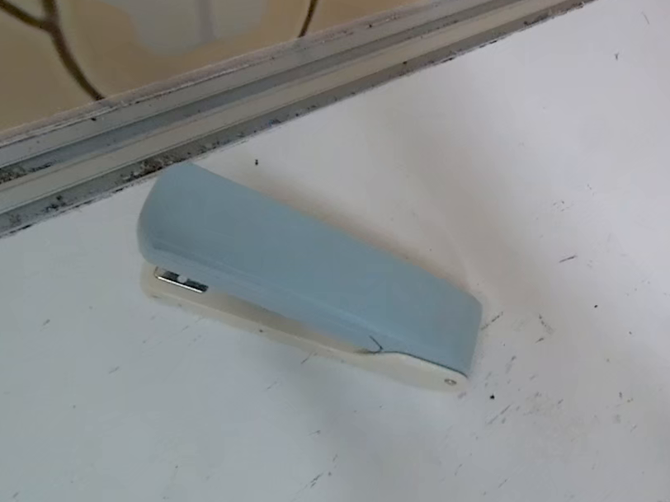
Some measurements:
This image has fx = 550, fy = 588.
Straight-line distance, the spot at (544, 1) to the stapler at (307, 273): 32.4 centimeters.
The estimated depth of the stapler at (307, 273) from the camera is 23.5 centimeters.
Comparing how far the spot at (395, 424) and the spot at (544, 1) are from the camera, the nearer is the spot at (395, 424).
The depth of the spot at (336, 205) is 31.3 centimeters.
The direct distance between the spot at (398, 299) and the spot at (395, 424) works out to 6.8 centimeters.
